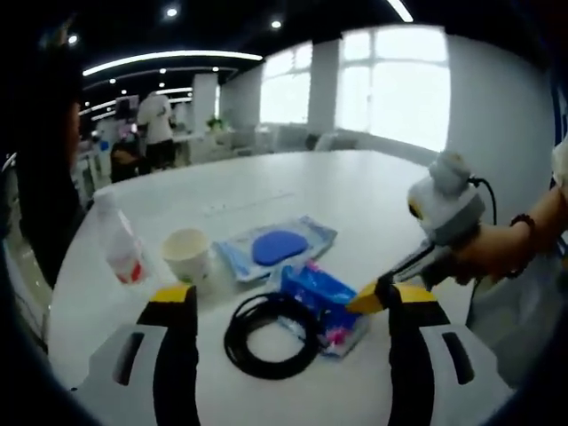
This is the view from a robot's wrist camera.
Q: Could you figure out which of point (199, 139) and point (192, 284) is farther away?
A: Point (199, 139) is farther.
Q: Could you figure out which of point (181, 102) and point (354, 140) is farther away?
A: Point (181, 102) is farther.
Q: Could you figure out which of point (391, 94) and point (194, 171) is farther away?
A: Point (391, 94) is farther.
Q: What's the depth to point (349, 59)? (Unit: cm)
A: Roughly 215 cm from the viewpoint.
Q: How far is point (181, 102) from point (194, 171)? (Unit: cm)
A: They're about 583 cm apart.
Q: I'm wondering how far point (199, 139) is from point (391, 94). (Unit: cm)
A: approx 294 cm
